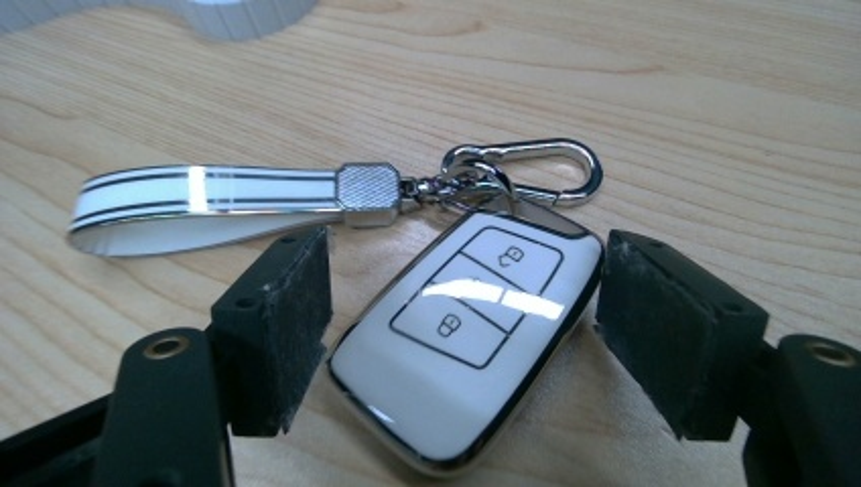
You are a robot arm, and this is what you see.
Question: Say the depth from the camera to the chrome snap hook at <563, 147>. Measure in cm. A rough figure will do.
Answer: It's roughly 13 cm from the lens.

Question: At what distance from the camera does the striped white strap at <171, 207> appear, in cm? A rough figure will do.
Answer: Depth: 12 cm.

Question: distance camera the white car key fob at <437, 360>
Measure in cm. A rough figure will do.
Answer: About 9 cm.

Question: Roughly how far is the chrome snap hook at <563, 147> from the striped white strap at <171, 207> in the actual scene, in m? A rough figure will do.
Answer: The distance is about 0.11 m.

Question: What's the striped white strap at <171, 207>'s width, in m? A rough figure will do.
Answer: Probably around 0.02 m.

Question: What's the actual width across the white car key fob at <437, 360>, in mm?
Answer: The white car key fob at <437, 360>: about 37 mm.

